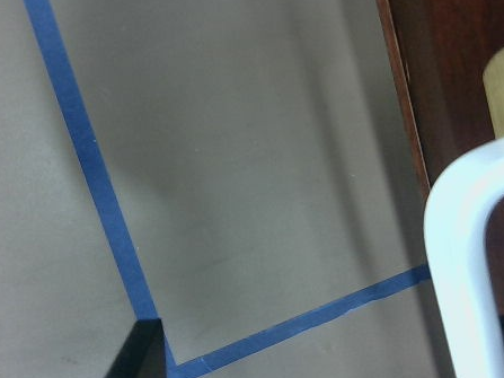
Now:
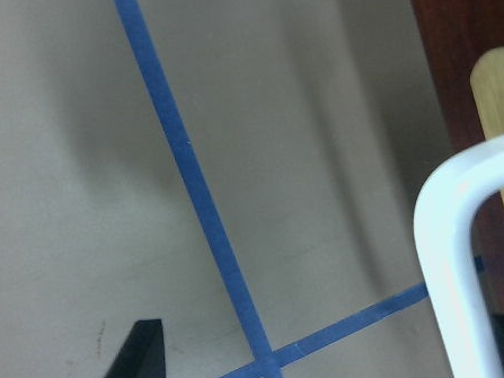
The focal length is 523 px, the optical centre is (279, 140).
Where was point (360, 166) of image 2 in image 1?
[281, 175]
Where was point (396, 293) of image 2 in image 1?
[314, 308]
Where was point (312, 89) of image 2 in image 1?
[234, 92]
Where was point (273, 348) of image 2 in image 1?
[177, 361]
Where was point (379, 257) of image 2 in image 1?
[296, 271]
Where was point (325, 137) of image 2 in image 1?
[245, 143]
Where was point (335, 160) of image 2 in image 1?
[254, 168]
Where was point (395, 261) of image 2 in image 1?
[312, 275]
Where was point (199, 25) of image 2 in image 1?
[112, 16]
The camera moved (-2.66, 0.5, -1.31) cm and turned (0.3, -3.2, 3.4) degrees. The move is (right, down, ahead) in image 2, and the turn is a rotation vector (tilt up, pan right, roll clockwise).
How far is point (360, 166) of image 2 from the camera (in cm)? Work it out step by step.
In image 1: (281, 175)
Lens distortion: small
Without the rotation = (281, 175) rotated by (-0.3, 3.2, -3.4) degrees = (312, 177)
Disparity in x = 312 - 360 = -48 px
Pixels from centre = 312 - 279 = 33 px
Depth = (focal length × move right - pixels from centre × move ahead) / disparity = (523 × (-2.66) - 33 × (-1.31)) / (-48) = (-1391.18 - (-43.23)) / (-48) = -1347.95 / (-48) = 28.1 cm
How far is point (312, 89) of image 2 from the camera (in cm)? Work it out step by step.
In image 1: (234, 92)
Lens distortion: small
Without the rotation = (234, 92) rotated by (-0.3, 3.2, -3.4) degrees = (261, 97)
Disparity in x = 261 - 312 = -51 px
Pixels from centre = 261 - 279 = -18 px
Depth = (focal length × move right - pixels from centre × move ahead) / disparity = (523 × (-2.66) - (-18) × (-1.31)) / (-51) = (-1391.18 - 23.58) / (-51) = -1414.76 / (-51) = 27.7 cm
